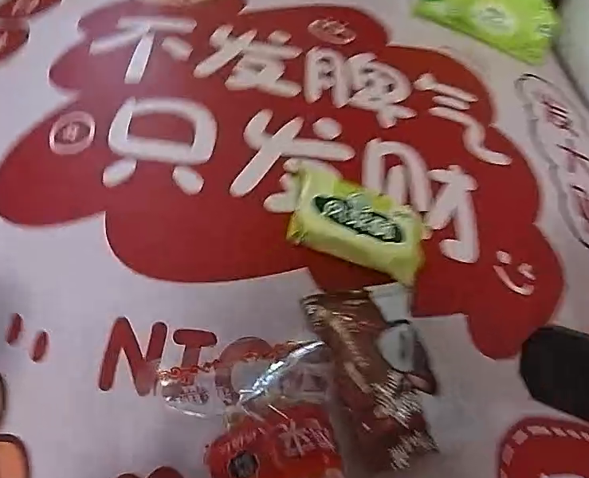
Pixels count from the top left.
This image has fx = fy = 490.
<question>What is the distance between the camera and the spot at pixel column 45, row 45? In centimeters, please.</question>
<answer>approx. 28.2cm</answer>
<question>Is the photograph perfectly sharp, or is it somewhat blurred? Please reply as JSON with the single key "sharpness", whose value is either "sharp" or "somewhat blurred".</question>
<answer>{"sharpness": "somewhat blurred"}</answer>
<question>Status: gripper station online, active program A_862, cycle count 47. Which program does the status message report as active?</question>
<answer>The active program is A_862.</answer>
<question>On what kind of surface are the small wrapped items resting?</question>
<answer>A printed surface with cartoon-style lettering</answer>
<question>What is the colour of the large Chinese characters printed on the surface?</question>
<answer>White</answer>
